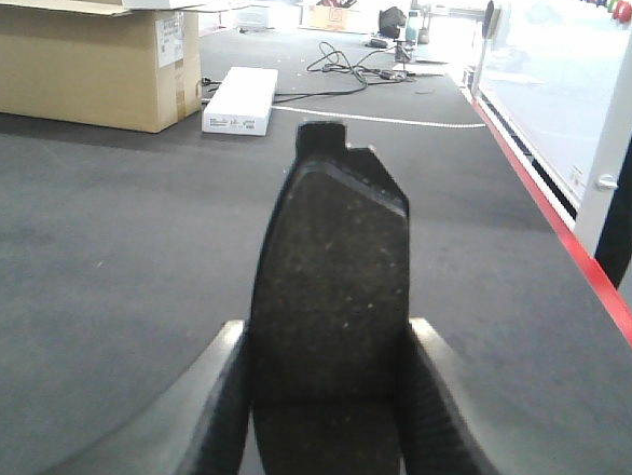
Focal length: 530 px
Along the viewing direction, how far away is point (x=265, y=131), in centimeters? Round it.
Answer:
120 centimeters
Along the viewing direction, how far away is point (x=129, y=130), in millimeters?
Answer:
1130 millimeters
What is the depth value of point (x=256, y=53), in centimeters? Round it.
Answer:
232 centimeters
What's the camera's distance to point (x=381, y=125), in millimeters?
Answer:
1329 millimeters
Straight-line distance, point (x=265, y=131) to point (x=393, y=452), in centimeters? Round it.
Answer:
112 centimeters
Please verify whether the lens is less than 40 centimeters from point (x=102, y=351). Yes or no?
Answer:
no
